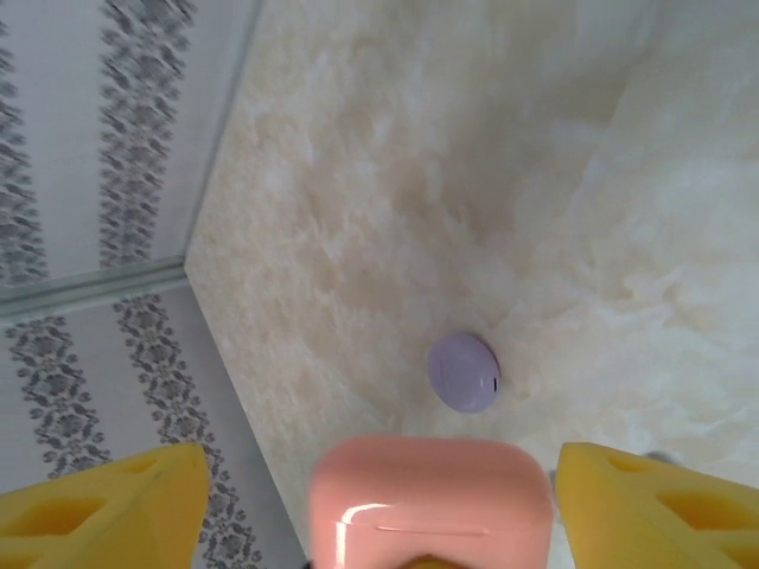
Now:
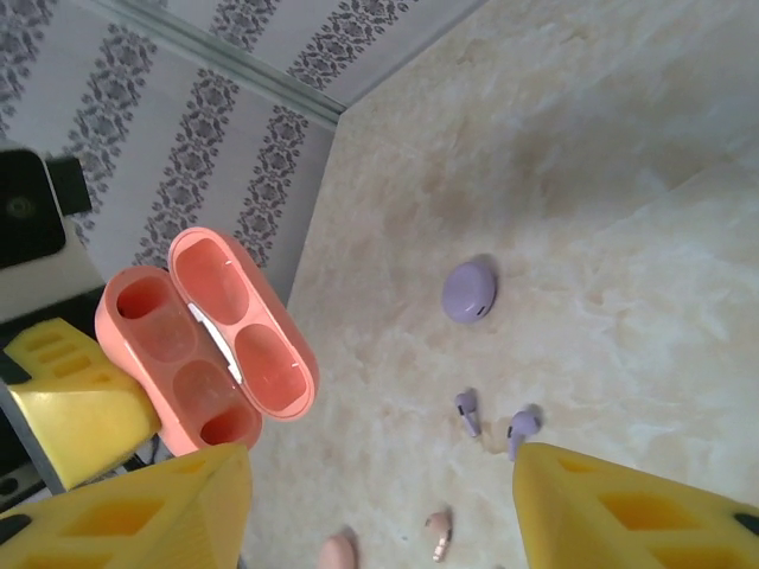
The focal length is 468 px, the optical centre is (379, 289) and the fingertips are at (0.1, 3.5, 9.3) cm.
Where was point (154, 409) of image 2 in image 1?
out of view
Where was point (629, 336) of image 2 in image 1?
[702, 314]
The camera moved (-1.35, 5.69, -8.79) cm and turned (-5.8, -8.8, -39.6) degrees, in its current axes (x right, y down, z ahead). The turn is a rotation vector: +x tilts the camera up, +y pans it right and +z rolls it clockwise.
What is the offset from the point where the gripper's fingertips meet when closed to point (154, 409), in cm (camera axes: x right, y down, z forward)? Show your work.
In image 1: out of view, so can't triangulate
Estimated depth ≈ 12.8 cm
Right of the camera = (x - centre x) × depth / focal length = (154 - 379) × 12.8 / 468 = -6.2 cm
Down from the camera = (y - centre y) × depth / focal length = (409 - 289) × 12.8 / 468 = 3.3 cm
From the fingertips = (right, down, depth) - fingertips = (-6.2, 3.3, 12.8) - (0.1, 3.5, 9.3) = (-6.3, -0.2, 3.5) cm
Would the fingertips close on that exact spot? no
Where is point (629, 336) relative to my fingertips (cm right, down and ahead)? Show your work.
In image 1: (702, 314)
Lens distortion: small
With the camera's turn undone = (702, 314) rotated by (5.8, 8.8, 39.6) degrees = (718, 514)
Parallax in y = 514 - 336 = 178 px
Pixels from centre = 514 - 289 = 225 px
Depth = (focal length × move down - pixels from centre × move ahead) / parallax = (468 × 5.69 - 225 × (-8.79)) / 178 = (2662.92 - (-1977.75)) / 178 = 4640.67 / 178 = 26.1 cm
Right of the camera = (x - centre x) × depth / focal length = (629 - 379) × 26.1 / 468 = 13.9 cm
Down from the camera = (y - centre y) × depth / focal length = (336 - 289) × 26.1 / 468 = 2.6 cm
From the fingertips = (right, down, depth) - fingertips = (13.9, 2.6, 26.1) - (0.1, 3.5, 9.3) = (13.8, -0.9, 16.8) cm
Would the fingertips close on that exact spot? no
